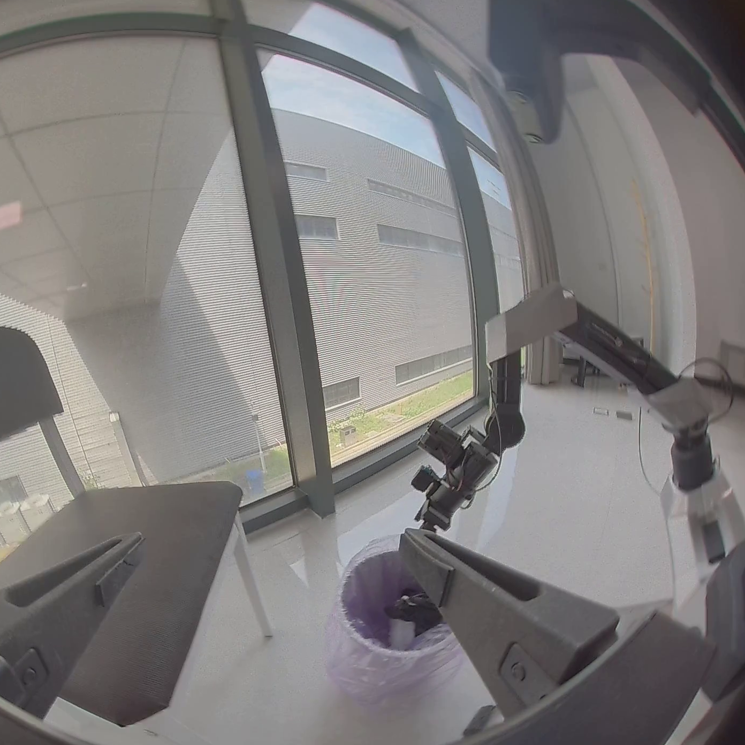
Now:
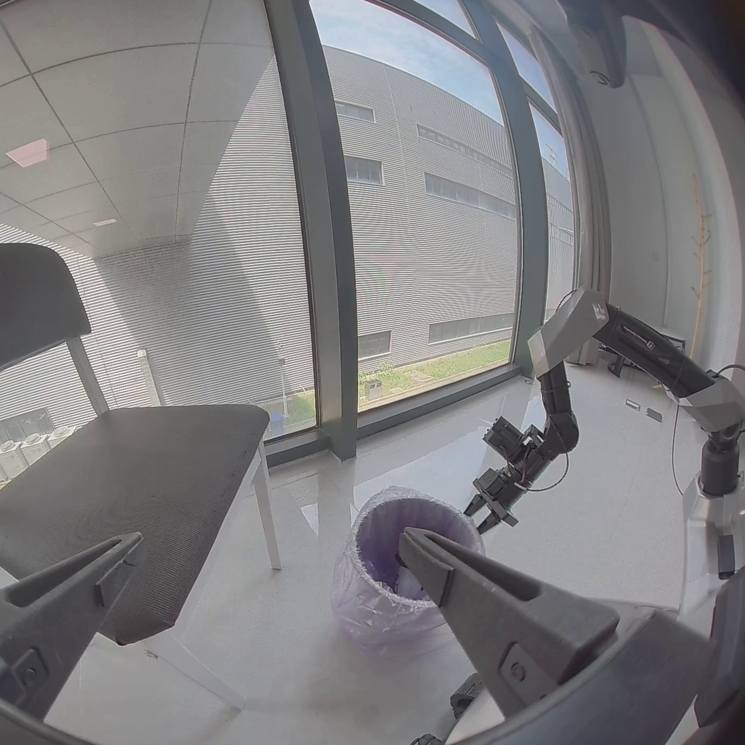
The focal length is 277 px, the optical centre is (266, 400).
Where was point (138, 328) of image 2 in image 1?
[110, 392]
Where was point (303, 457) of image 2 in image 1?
[283, 518]
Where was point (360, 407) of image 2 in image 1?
[334, 460]
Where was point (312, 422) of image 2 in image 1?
[289, 480]
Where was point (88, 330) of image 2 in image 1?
[59, 407]
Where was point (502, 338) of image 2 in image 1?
[466, 369]
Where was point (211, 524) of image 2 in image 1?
[195, 606]
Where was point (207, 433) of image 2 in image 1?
[183, 509]
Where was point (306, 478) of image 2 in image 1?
[289, 539]
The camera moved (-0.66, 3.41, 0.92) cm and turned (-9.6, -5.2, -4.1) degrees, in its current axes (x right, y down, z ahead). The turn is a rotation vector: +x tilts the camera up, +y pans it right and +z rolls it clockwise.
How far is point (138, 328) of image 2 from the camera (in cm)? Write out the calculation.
Same point in image 1: (110, 392)
Lens distortion: too large to triangulate
Estimated depth: about 74.4 cm
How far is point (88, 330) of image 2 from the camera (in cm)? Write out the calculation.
Same point in image 1: (59, 407)
Lens distortion: too large to triangulate
Estimated depth: about 51.4 cm
